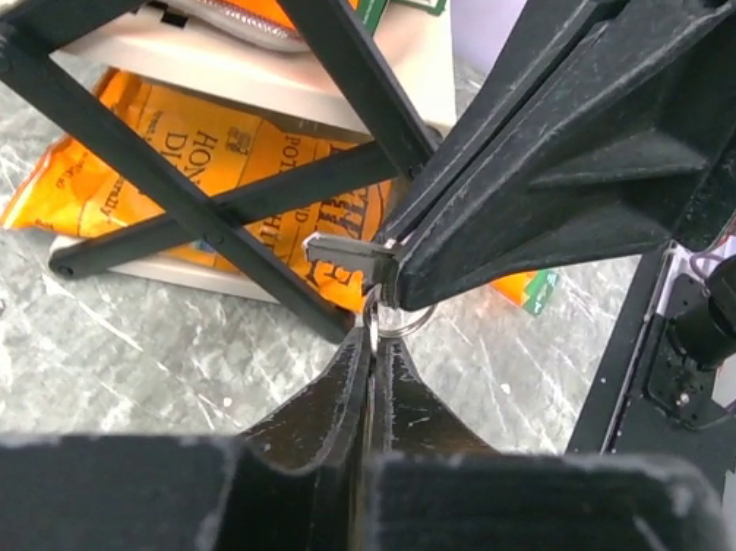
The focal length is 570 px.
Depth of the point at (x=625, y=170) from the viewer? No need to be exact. I'd say 12 cm.
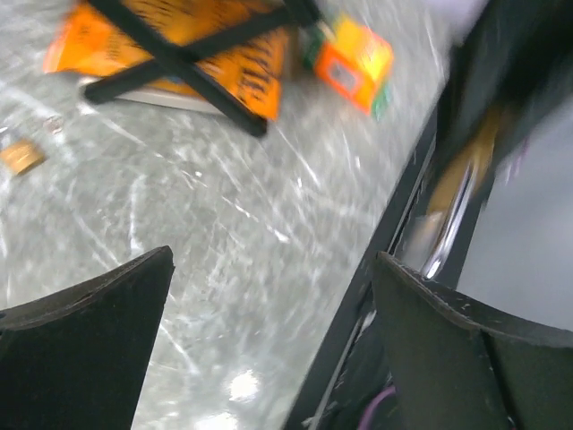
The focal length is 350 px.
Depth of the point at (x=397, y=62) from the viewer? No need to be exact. I'd say 64 cm.
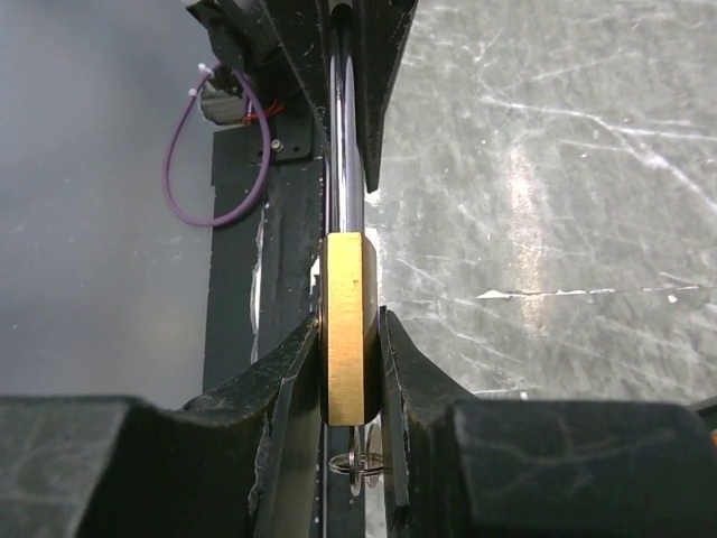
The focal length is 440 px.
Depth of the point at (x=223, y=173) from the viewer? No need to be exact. I'd say 47 cm.
